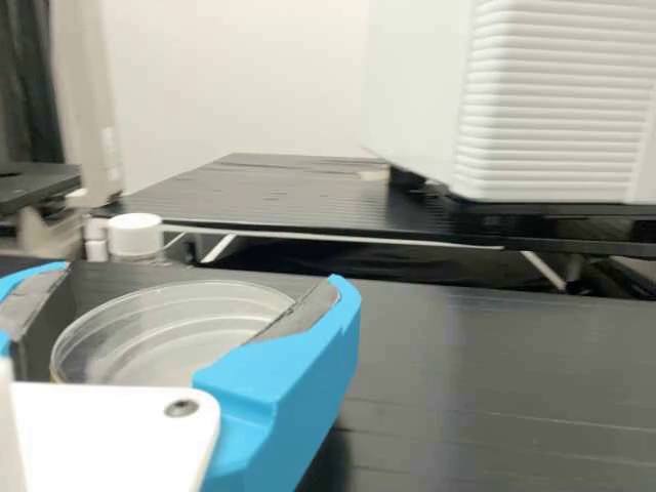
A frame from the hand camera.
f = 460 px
Is the point at (375, 68) farther from the camera than the point at (236, 224), or is it the other way around?
Answer: the point at (375, 68)
How much more depth does the point at (41, 224) have than the point at (483, 340)?
Answer: about 22.8 centimetres
If I'm looking through this camera, how far away is the point at (489, 111)?
Answer: about 33.0 centimetres
Find the depth of the point at (628, 363).
Answer: about 20.3 centimetres
Find the depth of the point at (558, 211).
Answer: about 37.7 centimetres
